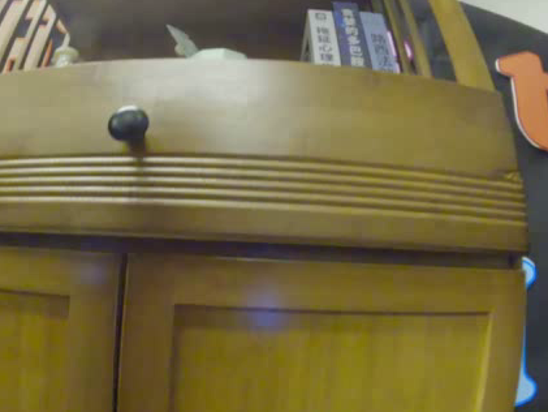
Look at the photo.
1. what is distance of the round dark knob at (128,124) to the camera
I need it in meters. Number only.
0.220
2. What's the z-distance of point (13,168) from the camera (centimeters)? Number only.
22.5
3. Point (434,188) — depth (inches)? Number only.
9.6
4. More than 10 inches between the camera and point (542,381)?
yep
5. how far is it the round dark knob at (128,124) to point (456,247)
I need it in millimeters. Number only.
206
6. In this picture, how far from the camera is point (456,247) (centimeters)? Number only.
23.4
